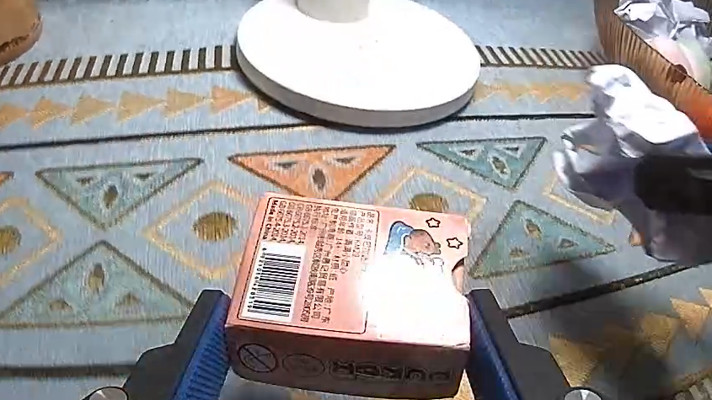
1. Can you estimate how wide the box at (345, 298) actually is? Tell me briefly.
To fit around the box at (345, 298), the fingers should spread 5.1 cm.
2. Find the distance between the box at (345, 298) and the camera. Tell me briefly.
The distance between the lens and the box at (345, 298) is 10.8 cm.
